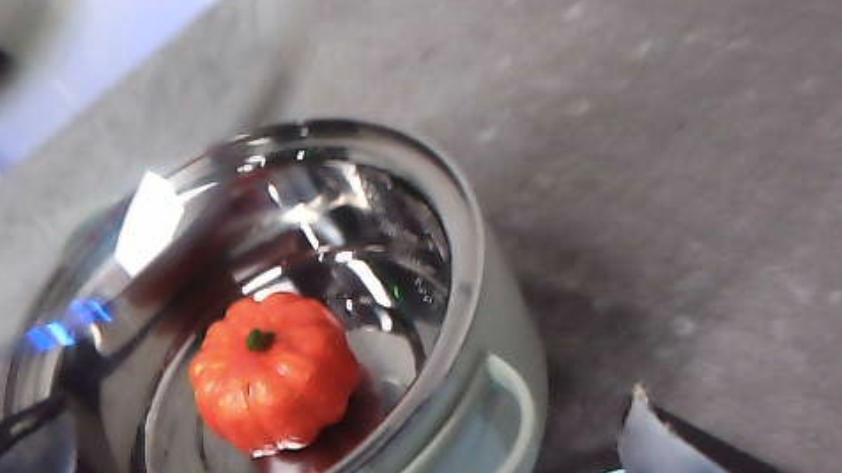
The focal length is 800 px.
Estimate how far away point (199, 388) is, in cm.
38.4
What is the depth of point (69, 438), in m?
0.10
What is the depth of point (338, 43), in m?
0.73
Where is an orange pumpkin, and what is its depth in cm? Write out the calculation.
Pixel: (273, 369)
Opposite edges: (215, 433), (334, 314)
Size in pixels = sqrt((334 - 215)^2 + (433 - 314)^2) = 168 px
Real size ≈ 8.0 cm
Distance = focal length * real size / size in pixels = 800 * 8.0 / 168 = 38.1 cm
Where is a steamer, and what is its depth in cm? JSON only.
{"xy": [476, 422], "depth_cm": 30.6}
